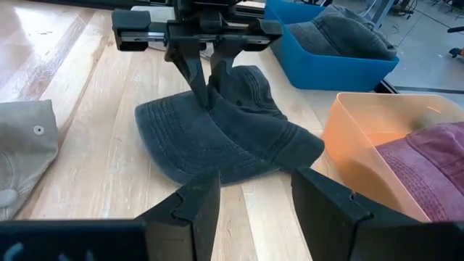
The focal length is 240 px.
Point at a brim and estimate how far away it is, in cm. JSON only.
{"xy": [192, 151], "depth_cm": 24.5}
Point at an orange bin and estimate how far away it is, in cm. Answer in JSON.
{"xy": [373, 118], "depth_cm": 33.0}
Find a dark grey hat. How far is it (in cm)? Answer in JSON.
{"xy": [341, 35], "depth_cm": 43.5}
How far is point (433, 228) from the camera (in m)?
0.039
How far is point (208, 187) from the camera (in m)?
0.080
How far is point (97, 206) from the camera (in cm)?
21.0
